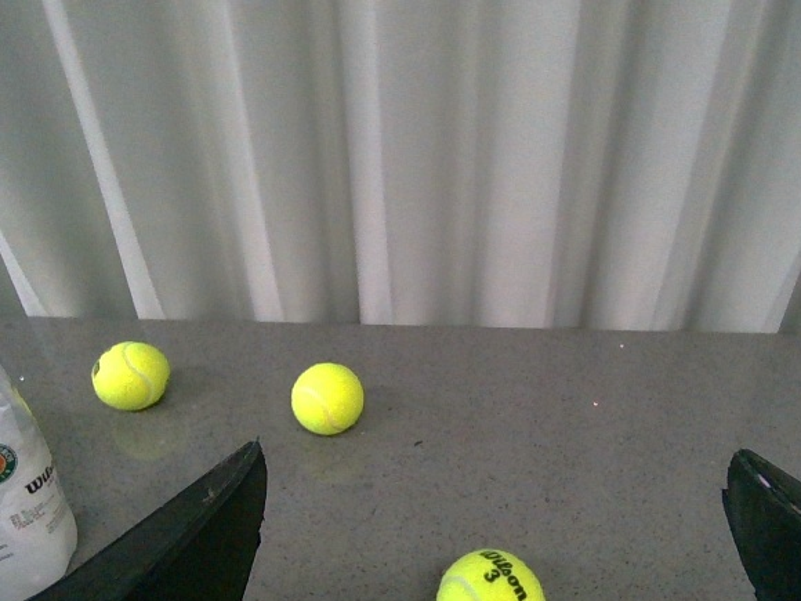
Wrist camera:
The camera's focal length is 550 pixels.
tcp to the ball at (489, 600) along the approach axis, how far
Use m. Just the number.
0.117

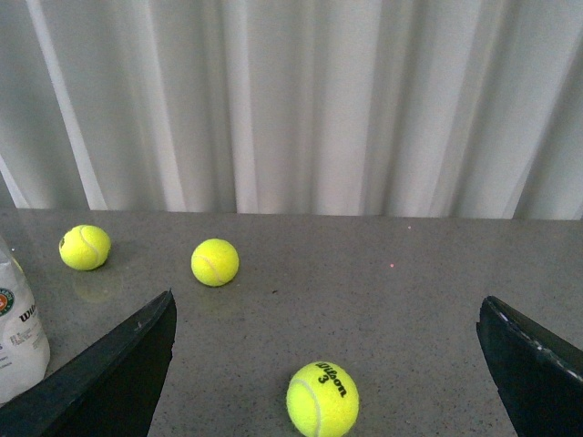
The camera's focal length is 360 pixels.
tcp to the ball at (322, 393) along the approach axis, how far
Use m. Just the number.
0.118

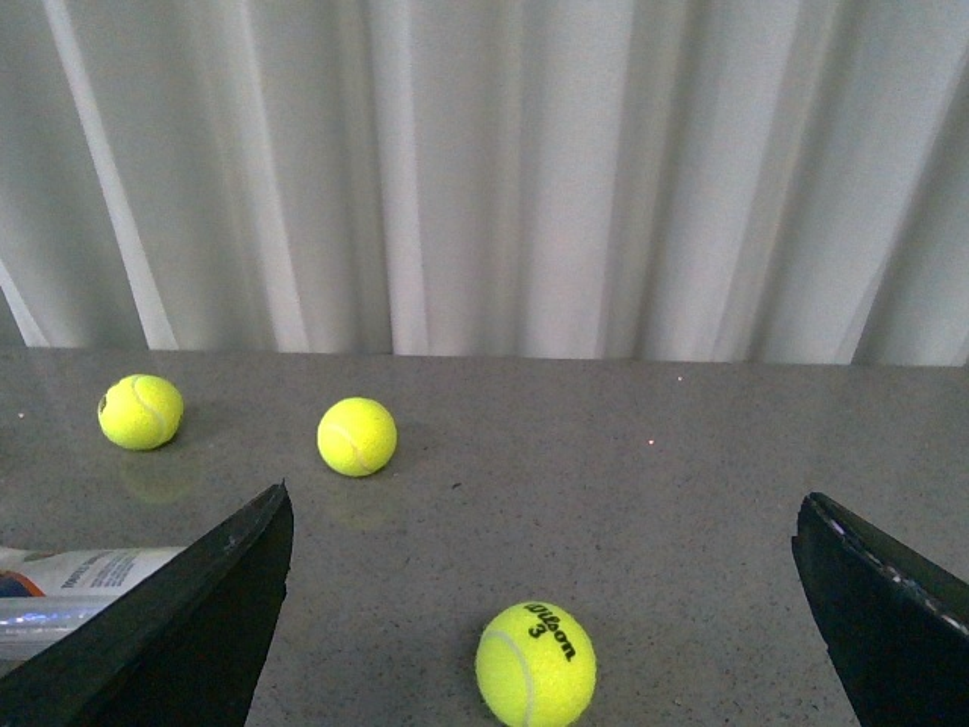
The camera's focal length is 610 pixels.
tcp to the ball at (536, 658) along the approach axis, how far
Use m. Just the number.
0.118

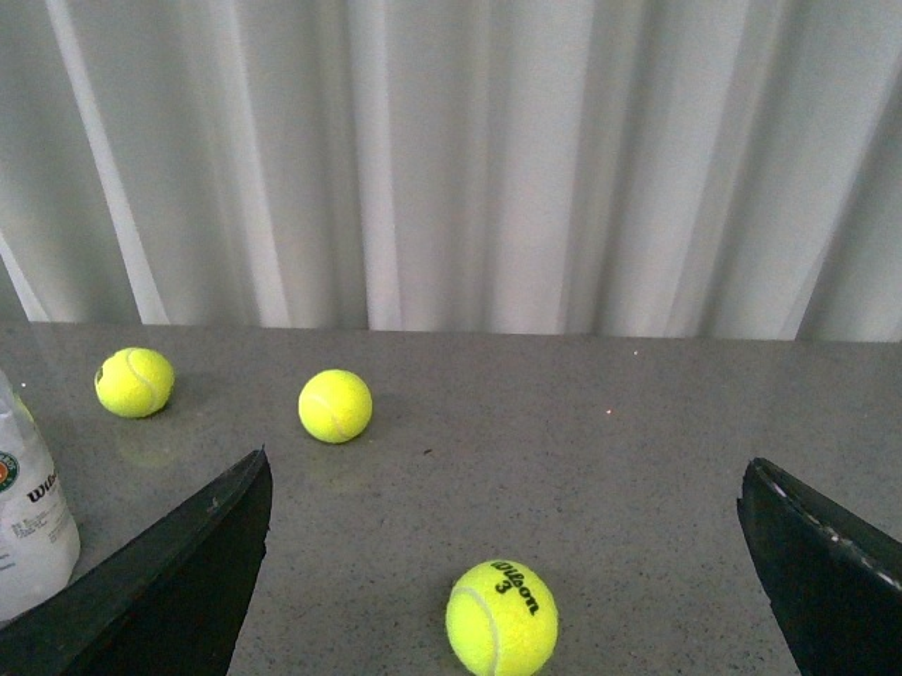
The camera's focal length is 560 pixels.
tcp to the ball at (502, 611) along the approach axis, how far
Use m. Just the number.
0.117

